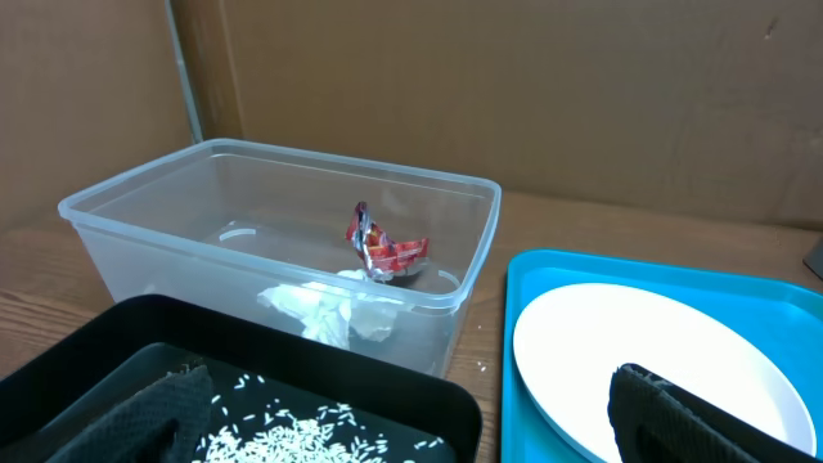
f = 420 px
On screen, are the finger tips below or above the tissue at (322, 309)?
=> below
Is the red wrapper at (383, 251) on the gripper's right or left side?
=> left
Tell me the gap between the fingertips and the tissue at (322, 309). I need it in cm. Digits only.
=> 18.7
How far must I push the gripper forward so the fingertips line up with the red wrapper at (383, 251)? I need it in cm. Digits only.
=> 22.3
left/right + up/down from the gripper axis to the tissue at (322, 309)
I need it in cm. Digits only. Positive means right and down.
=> -5.9, 9.3
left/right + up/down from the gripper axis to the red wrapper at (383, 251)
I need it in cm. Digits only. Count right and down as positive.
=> -2.3, 8.9
